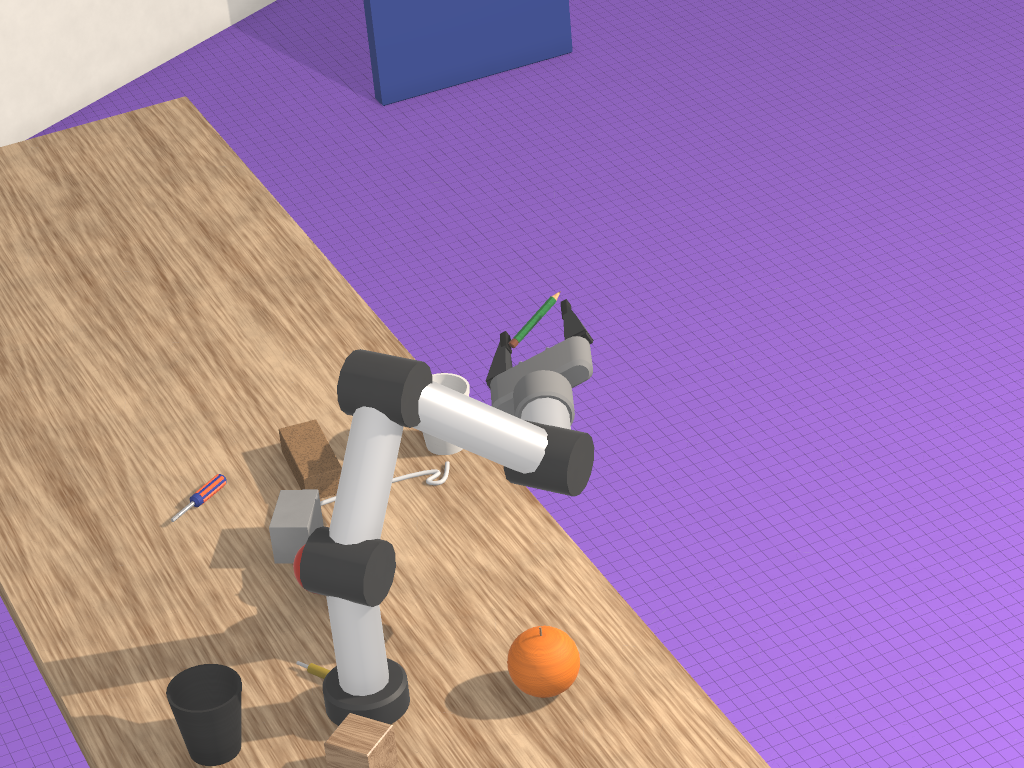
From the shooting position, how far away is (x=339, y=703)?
8.767 ft

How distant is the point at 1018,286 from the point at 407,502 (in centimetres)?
216.5

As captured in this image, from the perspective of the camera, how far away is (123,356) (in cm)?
333.5

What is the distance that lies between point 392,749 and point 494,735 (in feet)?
0.359

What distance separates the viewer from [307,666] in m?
2.769

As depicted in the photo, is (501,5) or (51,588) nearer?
(51,588)

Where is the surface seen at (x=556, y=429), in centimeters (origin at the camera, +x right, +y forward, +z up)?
(4.6, 271.0, -4.7)

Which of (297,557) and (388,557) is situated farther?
(297,557)

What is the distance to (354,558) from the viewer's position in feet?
8.475

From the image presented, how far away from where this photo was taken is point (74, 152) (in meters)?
3.821

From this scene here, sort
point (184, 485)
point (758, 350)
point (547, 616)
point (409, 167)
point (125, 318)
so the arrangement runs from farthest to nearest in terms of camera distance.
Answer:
point (409, 167)
point (758, 350)
point (125, 318)
point (184, 485)
point (547, 616)

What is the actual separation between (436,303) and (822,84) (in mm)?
1133

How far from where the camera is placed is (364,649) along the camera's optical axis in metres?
2.646

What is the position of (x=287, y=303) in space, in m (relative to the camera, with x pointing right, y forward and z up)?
(-0.290, 3.412, 0.104)

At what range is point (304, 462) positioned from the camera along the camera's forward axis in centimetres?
304.1

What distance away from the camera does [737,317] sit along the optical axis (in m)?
4.869

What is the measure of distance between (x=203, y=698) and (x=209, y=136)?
4.393 ft
